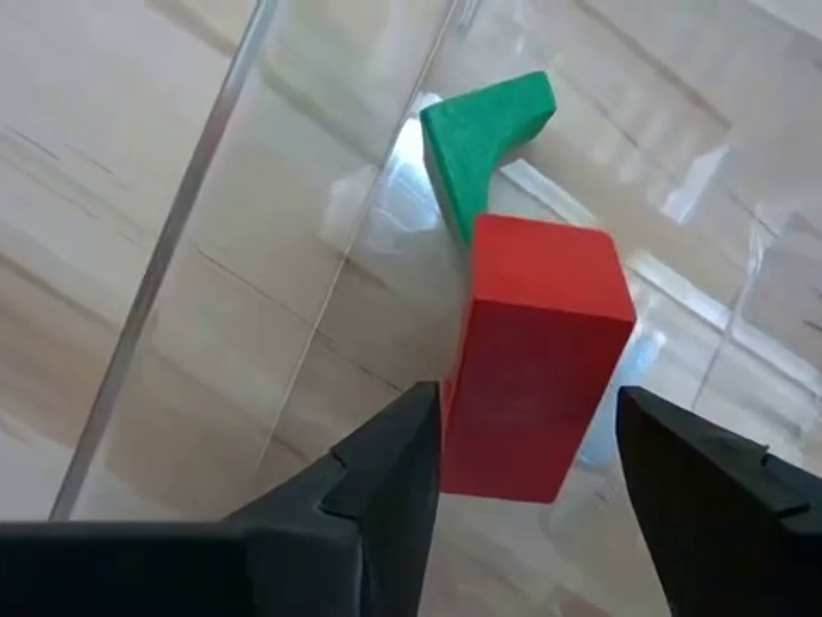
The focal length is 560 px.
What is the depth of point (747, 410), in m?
0.169
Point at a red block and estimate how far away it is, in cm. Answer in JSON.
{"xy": [550, 316], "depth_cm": 9.9}
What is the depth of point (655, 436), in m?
0.085
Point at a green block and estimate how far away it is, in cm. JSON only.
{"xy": [482, 122], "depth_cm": 12.1}
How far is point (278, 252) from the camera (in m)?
0.153
